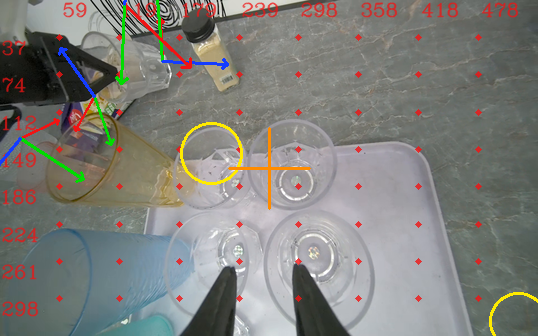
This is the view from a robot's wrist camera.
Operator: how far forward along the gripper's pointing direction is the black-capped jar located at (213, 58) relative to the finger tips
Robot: 10.0 in
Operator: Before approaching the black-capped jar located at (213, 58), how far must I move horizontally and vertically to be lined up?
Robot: 2.7 in to the left, 3.8 in up
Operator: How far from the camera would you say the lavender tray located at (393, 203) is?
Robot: 8.8 in
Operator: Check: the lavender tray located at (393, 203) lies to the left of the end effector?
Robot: Nope
